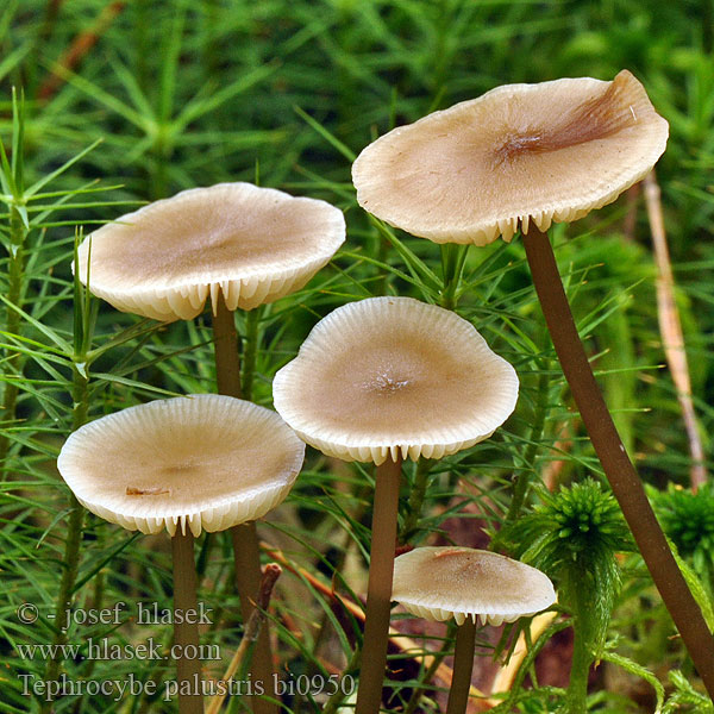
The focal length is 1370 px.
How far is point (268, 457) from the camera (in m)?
0.106
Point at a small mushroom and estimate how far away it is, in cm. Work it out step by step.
Location: (183, 482)
Edge pixels: (181, 713), (198, 396)
Span in pixels = sqrt((198 - 181)**2 + (713 - 396)**2) = 317 px
Actual span ~ 2.4 cm
Depth = focal length * actual span / span in pixels = 1370 * 2.4 / 317 = 10.4 cm
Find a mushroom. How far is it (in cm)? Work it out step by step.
Location: (225, 273)
Edge pixels: (204, 190), (264, 712)
Span in pixels = sqrt((264 - 204)**2 + (712 - 190)**2) = 525 px
Actual span ~ 4.3 cm
Depth = focal length * actual span / span in pixels = 1370 * 4.3 / 525 = 11.2 cm
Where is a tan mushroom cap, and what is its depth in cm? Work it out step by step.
Location: (512, 158)
Edge pixels: (357, 196), (666, 123)
Span in pixels = sqrt((666 - 357)**2 + (196 - 123)**2) = 318 px
Actual span ~ 2.4 cm
Depth = focal length * actual span / span in pixels = 1370 * 2.4 / 318 = 10.3 cm
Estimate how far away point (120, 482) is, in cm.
10.3
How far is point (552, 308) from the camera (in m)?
0.104
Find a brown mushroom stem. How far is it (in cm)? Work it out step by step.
Location: (245, 530)
Edge pixels: (220, 298), (263, 712)
Span in pixels = sqrt((263 - 220)**2 + (712 - 298)**2) = 416 px
Actual span ~ 3.4 cm
Depth = focal length * actual span / span in pixels = 1370 * 3.4 / 416 = 11.2 cm
